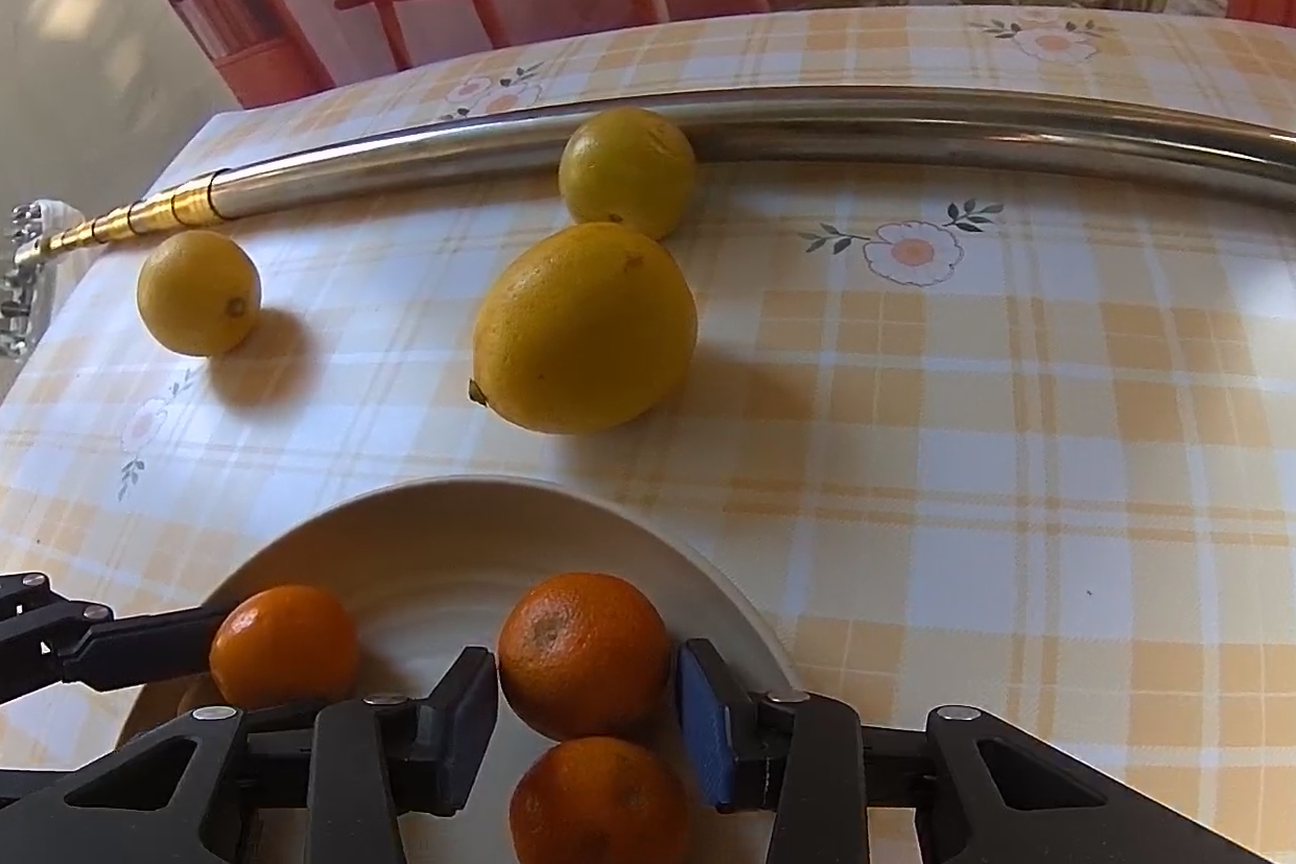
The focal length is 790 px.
open gripper how much for the large yellow fruit @ 585,332?
5.8 cm wide.
Now determine: the large yellow fruit @ 585,332 or the lemon @ 626,167, which is farther from the camera?
The lemon, by depth.
